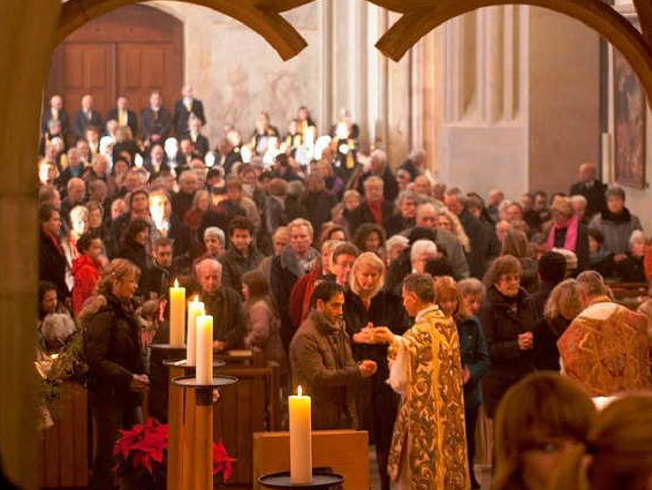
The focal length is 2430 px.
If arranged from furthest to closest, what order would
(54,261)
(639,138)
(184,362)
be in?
(639,138) > (54,261) > (184,362)

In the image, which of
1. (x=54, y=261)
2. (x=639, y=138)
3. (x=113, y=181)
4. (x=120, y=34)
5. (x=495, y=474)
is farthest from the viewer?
(x=120, y=34)

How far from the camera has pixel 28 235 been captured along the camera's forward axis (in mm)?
4897

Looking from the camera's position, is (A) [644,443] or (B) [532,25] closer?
(A) [644,443]

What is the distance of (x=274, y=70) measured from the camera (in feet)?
148

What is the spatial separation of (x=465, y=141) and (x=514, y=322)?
18.4 meters

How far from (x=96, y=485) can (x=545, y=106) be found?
686 inches

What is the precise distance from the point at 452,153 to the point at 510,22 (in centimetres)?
250

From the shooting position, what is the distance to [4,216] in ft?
15.7

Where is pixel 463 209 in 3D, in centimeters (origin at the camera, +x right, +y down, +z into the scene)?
(120, -31, 2123)

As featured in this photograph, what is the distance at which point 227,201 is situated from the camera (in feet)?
73.2

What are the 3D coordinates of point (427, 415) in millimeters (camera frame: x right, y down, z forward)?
(451, 754, 10746)

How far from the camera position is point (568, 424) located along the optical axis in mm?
4025

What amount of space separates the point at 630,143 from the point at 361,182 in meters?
4.17

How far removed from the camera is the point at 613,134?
27279mm

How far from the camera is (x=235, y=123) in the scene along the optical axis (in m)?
45.1

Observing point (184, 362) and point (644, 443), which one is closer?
point (644, 443)

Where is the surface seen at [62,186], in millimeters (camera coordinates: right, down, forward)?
(-3228, -720, 29791)

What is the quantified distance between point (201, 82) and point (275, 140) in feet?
27.6

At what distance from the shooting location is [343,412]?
11734mm

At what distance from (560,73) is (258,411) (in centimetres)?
1667

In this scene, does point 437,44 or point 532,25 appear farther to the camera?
point 437,44

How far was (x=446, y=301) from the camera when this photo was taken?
11.5 meters
